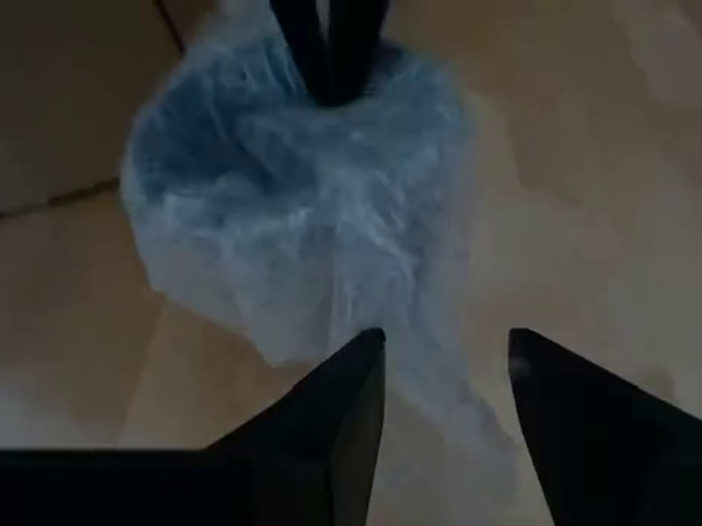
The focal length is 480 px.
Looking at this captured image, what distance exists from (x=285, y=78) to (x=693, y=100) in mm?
243

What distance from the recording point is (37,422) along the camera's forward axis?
20.9 cm

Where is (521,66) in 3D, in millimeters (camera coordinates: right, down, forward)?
(110, -127, 295)

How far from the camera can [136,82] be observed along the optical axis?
244 millimetres

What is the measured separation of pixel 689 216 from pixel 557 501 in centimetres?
19.1

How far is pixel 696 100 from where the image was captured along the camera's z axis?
0.252 m

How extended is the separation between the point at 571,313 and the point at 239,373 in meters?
0.143

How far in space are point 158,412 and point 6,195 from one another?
16.4 cm

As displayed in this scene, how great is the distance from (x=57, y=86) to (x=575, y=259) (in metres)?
0.255

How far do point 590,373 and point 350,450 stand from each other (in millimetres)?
42

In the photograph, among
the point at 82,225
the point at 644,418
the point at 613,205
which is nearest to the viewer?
the point at 644,418

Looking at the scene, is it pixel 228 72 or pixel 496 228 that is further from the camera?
pixel 496 228

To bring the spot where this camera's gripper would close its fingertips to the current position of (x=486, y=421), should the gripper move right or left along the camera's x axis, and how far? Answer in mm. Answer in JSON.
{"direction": "right", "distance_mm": 29}

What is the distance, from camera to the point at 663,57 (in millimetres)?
278

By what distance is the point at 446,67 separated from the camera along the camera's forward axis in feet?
1.003

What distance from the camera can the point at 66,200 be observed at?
0.288 meters

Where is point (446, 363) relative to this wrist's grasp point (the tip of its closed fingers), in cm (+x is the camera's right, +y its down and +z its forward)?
(1.7, 2.0, 8.1)

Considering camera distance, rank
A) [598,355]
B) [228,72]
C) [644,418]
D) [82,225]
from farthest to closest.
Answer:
[82,225] → [598,355] → [228,72] → [644,418]

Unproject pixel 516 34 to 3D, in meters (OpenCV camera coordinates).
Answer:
(0.114, -0.158, 0.316)

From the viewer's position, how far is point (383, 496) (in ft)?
0.545

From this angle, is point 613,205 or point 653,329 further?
point 613,205

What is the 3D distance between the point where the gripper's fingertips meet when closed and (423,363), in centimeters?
8.5

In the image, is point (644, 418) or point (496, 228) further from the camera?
point (496, 228)

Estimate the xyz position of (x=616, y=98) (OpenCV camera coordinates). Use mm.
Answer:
(156, -97, 263)

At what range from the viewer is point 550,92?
0.275 meters

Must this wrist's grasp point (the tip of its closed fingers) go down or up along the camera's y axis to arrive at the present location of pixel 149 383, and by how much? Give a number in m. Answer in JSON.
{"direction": "down", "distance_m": 0.031}

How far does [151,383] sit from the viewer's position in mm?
210
